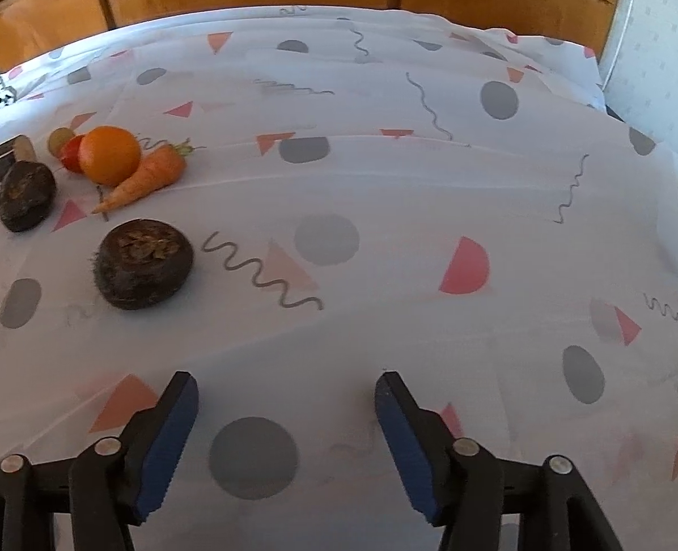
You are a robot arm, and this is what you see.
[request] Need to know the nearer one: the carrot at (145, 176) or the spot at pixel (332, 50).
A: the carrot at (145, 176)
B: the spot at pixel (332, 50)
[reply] A
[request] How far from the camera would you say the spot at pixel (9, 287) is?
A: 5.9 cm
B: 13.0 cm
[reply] B
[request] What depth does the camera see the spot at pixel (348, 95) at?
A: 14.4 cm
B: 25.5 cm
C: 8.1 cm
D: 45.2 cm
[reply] B
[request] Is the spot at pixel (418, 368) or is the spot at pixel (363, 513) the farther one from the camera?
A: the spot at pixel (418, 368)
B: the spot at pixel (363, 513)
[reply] A
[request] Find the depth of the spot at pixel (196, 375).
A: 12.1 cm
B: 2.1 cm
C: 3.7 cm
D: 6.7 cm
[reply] A
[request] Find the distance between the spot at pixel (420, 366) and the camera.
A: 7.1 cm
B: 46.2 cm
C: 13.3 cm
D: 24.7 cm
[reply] C
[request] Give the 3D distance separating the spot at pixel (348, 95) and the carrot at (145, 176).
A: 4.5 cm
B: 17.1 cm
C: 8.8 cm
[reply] B
